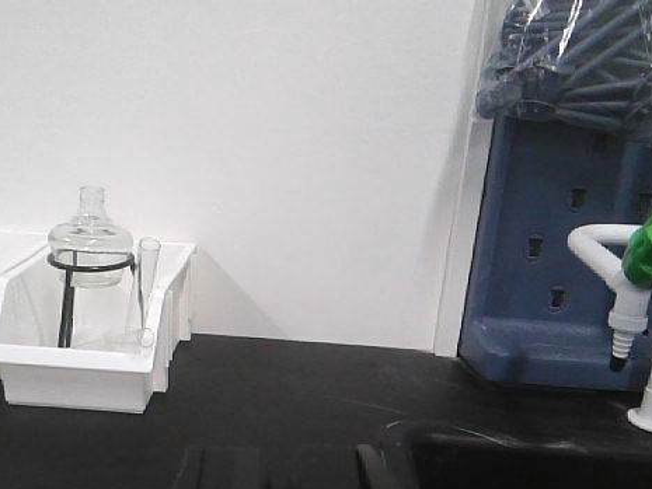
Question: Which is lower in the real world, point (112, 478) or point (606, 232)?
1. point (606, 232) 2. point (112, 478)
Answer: 2

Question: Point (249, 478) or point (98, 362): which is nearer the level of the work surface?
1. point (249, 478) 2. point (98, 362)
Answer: 2

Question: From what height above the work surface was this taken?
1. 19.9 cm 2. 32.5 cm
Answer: 2

